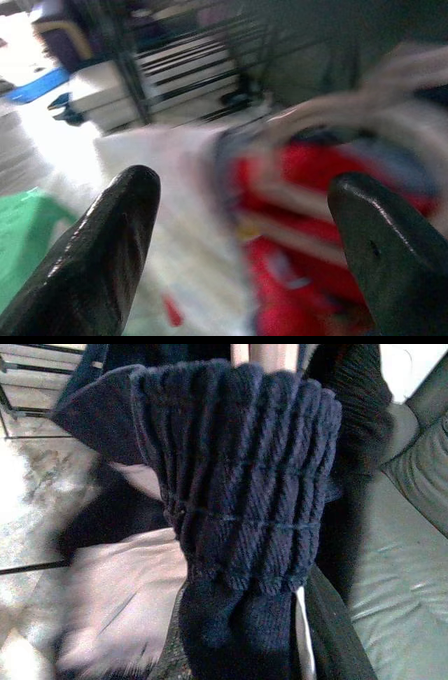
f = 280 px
[request] Is the separation between the navy knit garment at column 238, row 470 and the camera under 10 centimetres? Yes or no?
[reply] yes
[request] what depth is point column 405, row 501 at
I need it in cm. Roughly is fine.
[reply] 86
[request] Work out how far point column 263, row 358 is from the camera's viewpoint. I need it in cm. Roughly is fine.
[reply] 7
